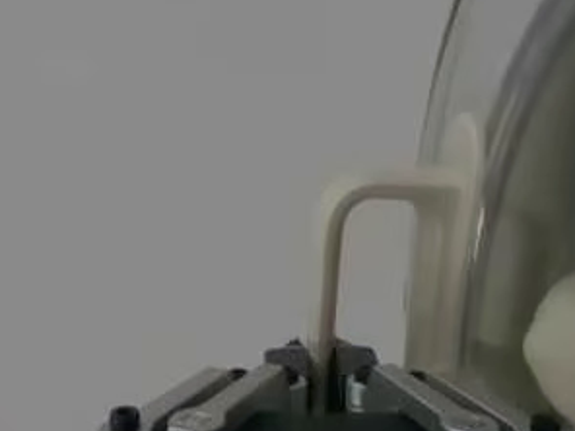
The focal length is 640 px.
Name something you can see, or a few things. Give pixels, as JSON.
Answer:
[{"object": "glass", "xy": [523, 68]}, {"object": "handle", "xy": [372, 206]}]

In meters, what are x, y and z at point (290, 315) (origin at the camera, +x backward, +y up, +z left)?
(-0.509, -0.079, -0.002)

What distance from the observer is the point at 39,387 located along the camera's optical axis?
505 mm

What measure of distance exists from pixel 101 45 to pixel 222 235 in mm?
170

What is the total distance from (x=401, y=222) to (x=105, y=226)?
0.23 meters

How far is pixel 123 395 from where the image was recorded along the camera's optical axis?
1.668 ft

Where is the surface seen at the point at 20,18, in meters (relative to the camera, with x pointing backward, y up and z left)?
(-0.472, 0.147, 0.200)

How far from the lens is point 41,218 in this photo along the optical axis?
1.607ft

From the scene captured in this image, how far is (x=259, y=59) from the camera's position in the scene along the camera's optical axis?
1.589 feet

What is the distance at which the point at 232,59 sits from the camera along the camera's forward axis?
48.3 cm

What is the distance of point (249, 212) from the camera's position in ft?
1.63

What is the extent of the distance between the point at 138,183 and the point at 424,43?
0.24 meters

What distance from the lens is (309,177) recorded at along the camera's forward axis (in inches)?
19.57

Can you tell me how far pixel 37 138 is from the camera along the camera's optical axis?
1.584 ft

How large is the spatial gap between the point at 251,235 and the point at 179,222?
0.185ft
